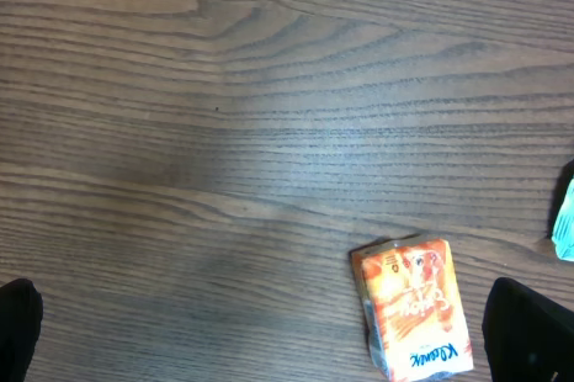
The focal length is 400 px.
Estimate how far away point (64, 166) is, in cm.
25.1
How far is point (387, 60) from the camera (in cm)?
25.5
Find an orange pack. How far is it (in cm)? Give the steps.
Location: (405, 277)
Opposite edges: (367, 319), (460, 300)
Apparent size = sqrt((460 - 367)**2 + (319 - 300)**2) = 95 px
Actual size ~ 5.2 cm
Depth = focal length * actual size / apparent size = 400 * 5.2 / 95 = 21.9 cm
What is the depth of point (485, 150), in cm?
25.4
